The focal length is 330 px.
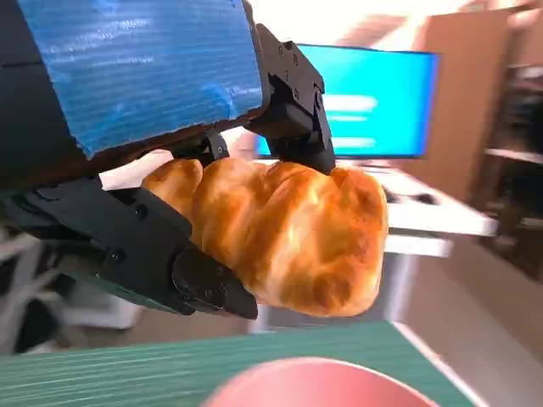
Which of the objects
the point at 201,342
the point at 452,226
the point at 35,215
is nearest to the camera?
the point at 35,215

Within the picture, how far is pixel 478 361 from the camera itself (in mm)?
1525

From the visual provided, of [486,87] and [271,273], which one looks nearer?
[271,273]

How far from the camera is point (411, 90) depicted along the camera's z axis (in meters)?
1.150

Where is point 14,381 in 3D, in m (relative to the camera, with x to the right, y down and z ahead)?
(-0.261, 0.179, 0.337)

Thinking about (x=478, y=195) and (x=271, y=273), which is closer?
(x=271, y=273)

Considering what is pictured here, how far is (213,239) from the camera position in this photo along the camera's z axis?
120mm

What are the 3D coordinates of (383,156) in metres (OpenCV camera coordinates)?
(0.411, -0.179, 1.204)

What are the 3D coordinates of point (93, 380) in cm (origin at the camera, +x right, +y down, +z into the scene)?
(-18.7, 18.5, 34.9)

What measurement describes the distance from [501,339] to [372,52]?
1.602 m

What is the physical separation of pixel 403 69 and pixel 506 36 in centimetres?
243.2

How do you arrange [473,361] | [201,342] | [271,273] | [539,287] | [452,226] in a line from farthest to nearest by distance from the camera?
[539,287] → [473,361] → [452,226] → [201,342] → [271,273]

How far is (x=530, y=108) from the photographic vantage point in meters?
2.667

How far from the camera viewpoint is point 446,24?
116.65 inches

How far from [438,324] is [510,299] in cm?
73.4

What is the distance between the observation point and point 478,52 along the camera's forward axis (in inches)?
110.40

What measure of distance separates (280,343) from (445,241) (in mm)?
821

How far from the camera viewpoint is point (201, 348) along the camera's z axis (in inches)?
16.34

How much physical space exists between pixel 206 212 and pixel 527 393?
6.004 feet

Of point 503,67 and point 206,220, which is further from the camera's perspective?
point 503,67

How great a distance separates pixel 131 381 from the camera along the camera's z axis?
0.352 m

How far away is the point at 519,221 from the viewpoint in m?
2.477

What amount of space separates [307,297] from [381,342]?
41.4cm
